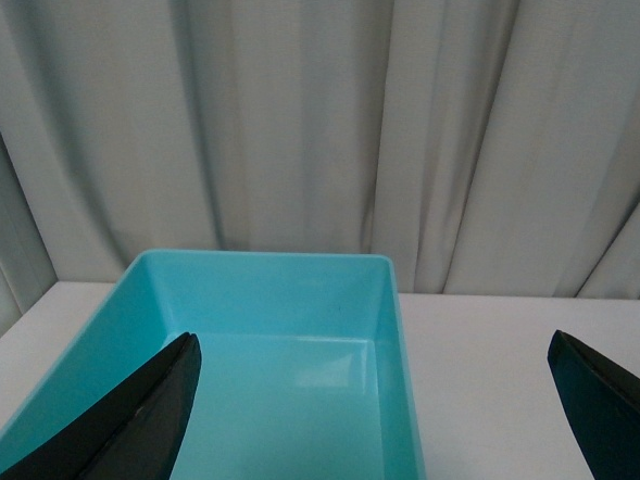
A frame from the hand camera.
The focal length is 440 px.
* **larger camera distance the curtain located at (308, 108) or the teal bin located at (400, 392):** The curtain
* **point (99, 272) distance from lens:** 0.529 meters
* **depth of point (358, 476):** 0.329 meters
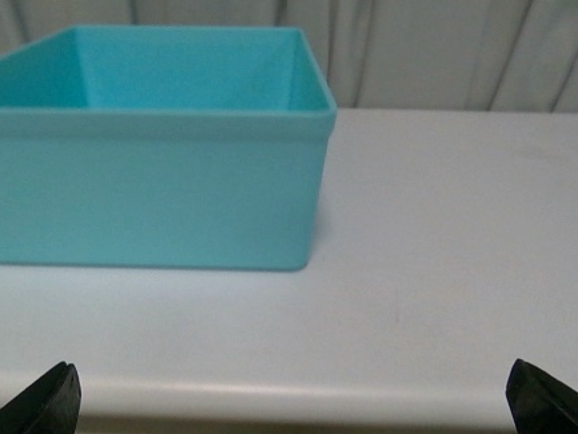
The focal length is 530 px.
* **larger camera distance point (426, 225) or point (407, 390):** Point (426, 225)
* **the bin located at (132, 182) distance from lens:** 0.317 meters
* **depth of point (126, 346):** 0.292 meters
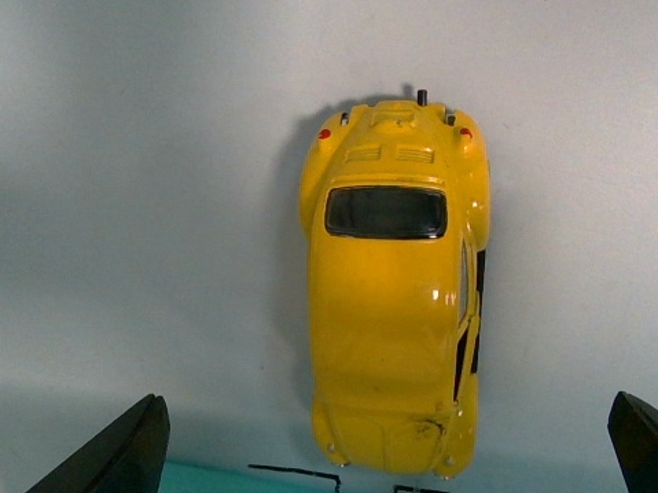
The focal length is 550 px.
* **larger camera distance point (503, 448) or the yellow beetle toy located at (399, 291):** Point (503, 448)
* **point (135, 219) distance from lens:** 0.163 meters
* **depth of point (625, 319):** 0.139 meters
